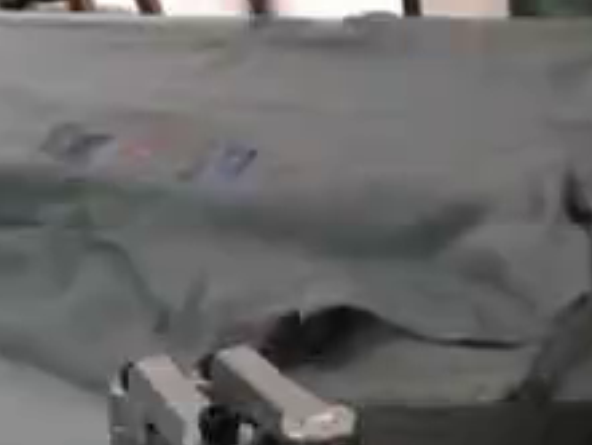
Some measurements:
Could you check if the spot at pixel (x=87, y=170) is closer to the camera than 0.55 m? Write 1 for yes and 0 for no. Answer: 1
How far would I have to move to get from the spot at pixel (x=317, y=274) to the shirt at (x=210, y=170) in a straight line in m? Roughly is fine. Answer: My estimate is 0.11 m.
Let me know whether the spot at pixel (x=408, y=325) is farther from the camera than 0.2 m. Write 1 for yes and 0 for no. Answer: 1
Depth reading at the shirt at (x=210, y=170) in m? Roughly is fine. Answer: Roughly 0.42 m from the viewpoint.
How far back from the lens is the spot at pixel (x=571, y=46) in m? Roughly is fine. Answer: Close to 0.48 m.
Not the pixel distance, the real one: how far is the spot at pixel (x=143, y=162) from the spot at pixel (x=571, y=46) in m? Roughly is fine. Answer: approx 0.24 m
